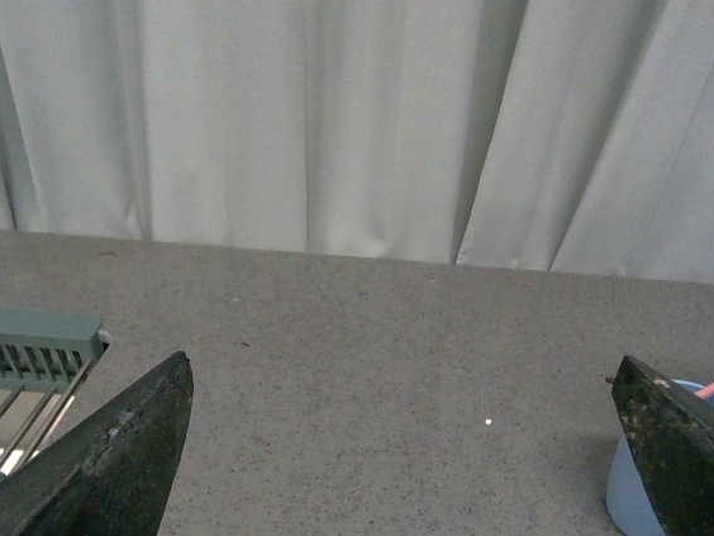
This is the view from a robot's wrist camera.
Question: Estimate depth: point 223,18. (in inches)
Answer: I'd estimate 20.5in.

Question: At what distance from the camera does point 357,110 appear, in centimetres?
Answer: About 57.4cm.

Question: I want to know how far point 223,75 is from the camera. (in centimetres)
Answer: I'd say 55.2cm.

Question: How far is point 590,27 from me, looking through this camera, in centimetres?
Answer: Looks like 52.2cm.

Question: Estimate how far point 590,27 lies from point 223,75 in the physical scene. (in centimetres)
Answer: The distance is about 38.8cm.

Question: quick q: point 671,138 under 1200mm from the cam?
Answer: yes

